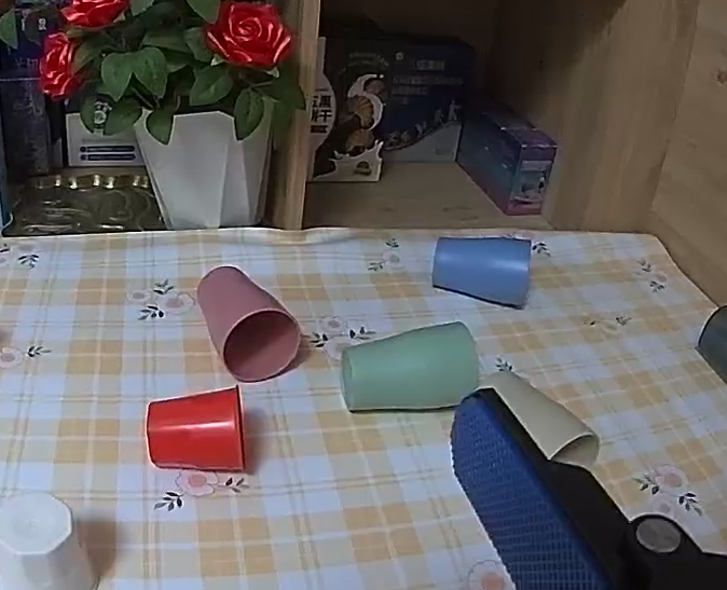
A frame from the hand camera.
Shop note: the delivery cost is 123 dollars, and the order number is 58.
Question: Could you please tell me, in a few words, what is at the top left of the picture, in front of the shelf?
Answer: Red roses in a white pot

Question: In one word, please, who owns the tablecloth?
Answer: Unknown

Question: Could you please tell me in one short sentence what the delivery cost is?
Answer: The delivery cost is 123 dollars.

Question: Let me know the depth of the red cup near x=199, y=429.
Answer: About 0.447 m.

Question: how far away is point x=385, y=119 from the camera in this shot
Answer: I'd say 1.029 m.

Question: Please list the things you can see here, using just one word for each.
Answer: Cups, tablecloth, flowers, pot, boxes, shelf, gripper

